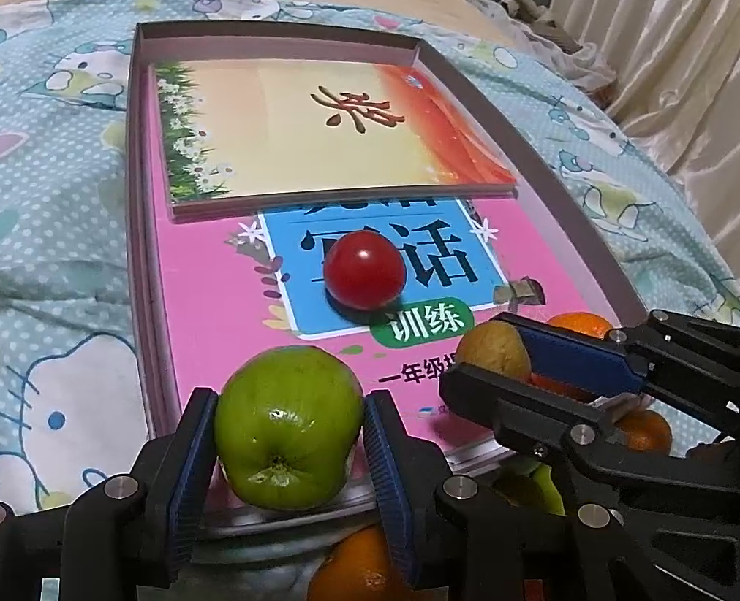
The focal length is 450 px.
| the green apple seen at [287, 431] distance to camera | 9.8 cm |
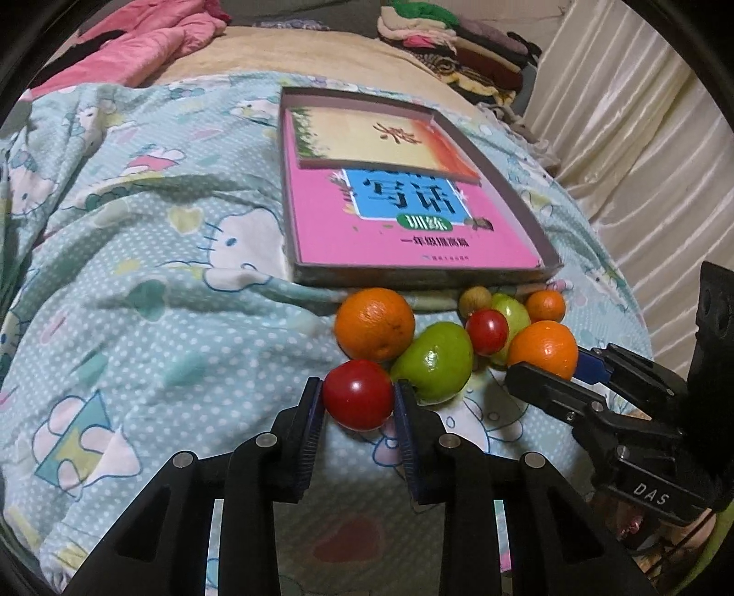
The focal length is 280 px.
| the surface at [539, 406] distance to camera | 10.8 cm |
